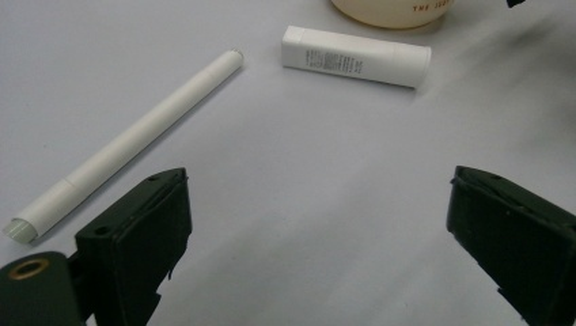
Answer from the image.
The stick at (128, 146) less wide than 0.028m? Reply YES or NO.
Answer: YES
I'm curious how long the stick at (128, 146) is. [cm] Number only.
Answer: 14.5
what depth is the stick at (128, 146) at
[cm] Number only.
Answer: 14.7
